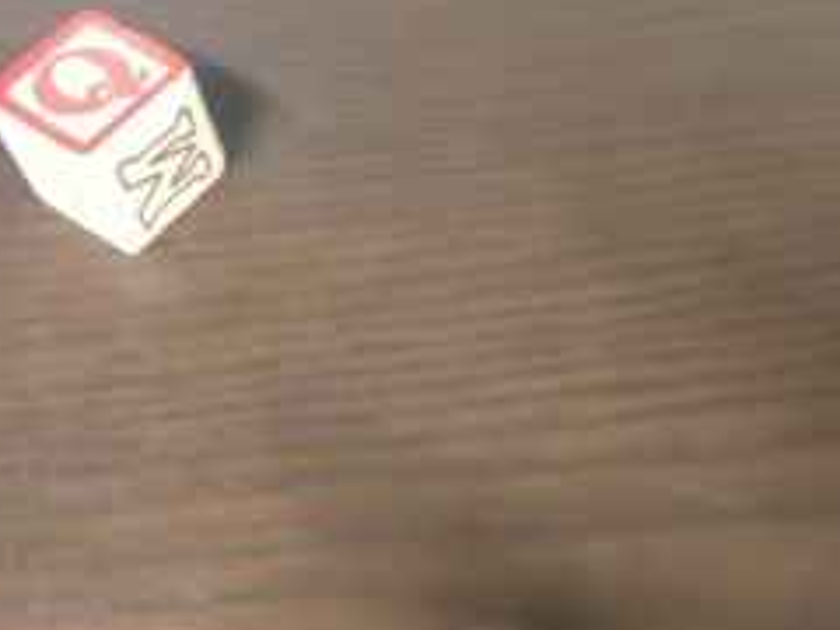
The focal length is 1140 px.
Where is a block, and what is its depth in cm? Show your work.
Location: (96, 110)
Edge pixels: (44, 43), (180, 212)
Apparent size = √((180 − 44)² + (212 − 43)²) = 217 px
Real size ≈ 4.1 cm
Depth = focal length × real size ÷ apparent size = 1140 × 4.1 ÷ 217 = 21.5 cm
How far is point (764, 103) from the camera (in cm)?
25.3
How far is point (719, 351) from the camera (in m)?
0.22
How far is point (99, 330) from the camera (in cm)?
22.6
